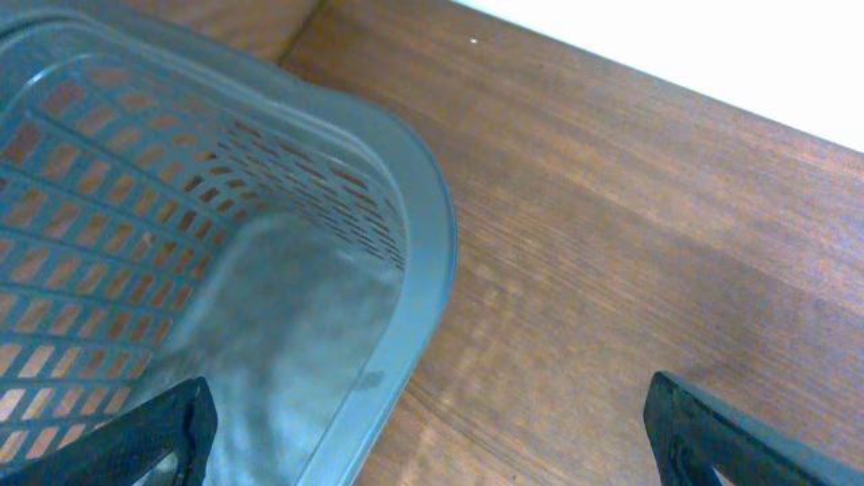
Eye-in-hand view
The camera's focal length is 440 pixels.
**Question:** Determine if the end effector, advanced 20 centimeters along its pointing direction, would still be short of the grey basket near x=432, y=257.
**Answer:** no

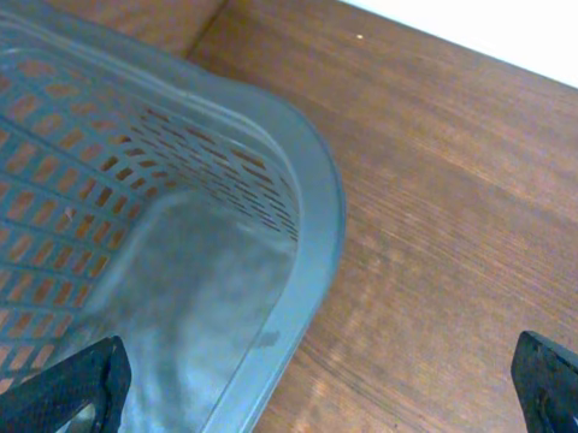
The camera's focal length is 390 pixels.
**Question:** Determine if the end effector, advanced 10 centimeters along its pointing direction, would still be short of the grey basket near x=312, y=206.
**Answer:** no

